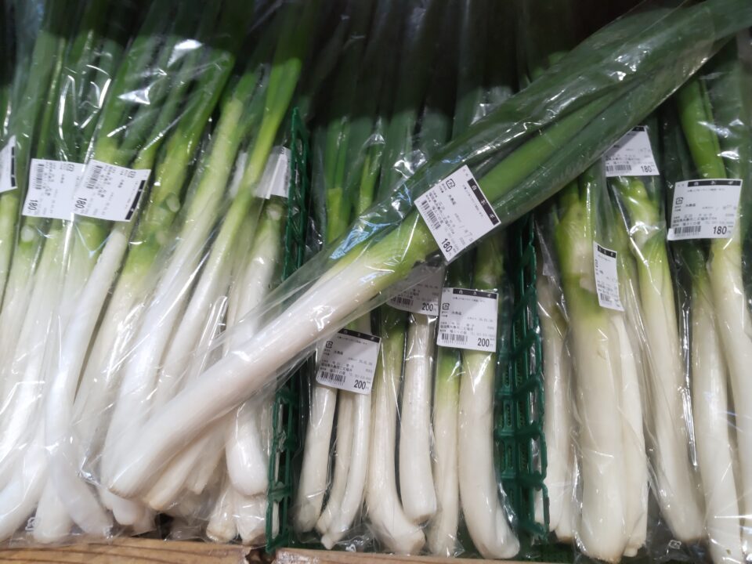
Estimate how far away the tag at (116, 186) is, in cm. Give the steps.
Edge pixels: (77, 187), (140, 198)
Real size: about 6.1 cm
Size in the image = sqrt((140 - 77)^2 + (198 - 187)^2) = 64 px
Focal length: about 520 px
Distance = focal length * real size / size in the image = 520 * 6.1 / 64 = 49.6 cm
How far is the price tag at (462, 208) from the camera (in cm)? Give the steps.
Edge pixels: (438, 181), (475, 242)
Real size: about 5.9 cm
Size in the image = sqrt((475 - 438)^2 + (242 - 181)^2) = 71 px
Distance = focal length * real size / size in the image = 520 * 5.9 / 71 = 43.2 cm
